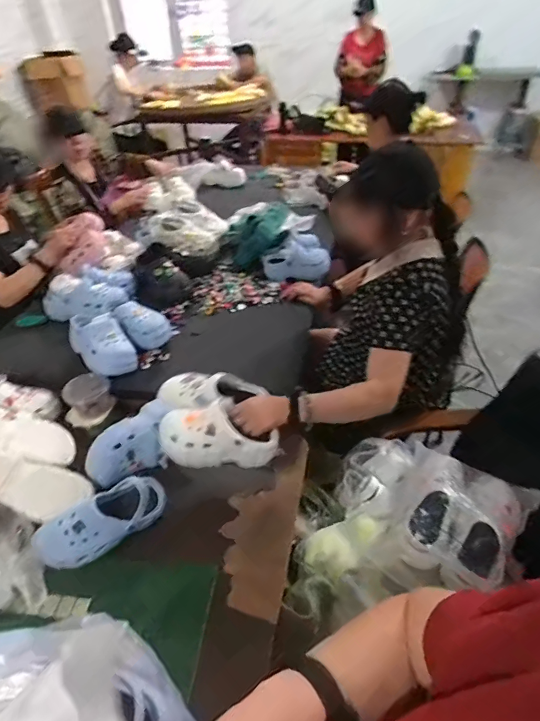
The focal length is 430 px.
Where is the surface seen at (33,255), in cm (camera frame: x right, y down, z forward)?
(-85.1, -37.9, 155.8)

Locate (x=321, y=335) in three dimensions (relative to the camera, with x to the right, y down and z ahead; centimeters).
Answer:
(20.2, -9.9, 169.8)

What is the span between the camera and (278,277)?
1679 millimetres

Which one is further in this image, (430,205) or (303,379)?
(303,379)

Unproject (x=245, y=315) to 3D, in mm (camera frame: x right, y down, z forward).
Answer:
(-88, -160, 1543)

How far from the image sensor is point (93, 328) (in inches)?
49.64

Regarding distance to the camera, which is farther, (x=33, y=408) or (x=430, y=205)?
(x=33, y=408)

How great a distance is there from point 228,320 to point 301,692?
1.274 m

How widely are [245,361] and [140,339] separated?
0.397 meters

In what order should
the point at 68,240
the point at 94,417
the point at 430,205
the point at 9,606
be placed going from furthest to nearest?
the point at 68,240 → the point at 94,417 → the point at 430,205 → the point at 9,606

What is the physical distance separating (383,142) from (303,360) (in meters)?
1.600

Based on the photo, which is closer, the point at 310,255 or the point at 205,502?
the point at 205,502

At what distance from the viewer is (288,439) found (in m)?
1.177

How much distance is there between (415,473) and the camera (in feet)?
3.616

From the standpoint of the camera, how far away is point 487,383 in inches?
54.98

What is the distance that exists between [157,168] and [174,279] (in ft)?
4.494

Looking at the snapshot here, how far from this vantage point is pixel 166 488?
107.4cm

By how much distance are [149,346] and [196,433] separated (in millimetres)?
495

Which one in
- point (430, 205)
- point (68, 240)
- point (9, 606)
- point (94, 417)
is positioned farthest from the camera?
point (68, 240)

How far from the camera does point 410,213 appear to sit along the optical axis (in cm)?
101.6

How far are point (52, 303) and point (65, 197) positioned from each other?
4.092 ft

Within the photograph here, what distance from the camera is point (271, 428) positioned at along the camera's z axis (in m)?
0.952

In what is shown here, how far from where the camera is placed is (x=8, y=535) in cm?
98.5
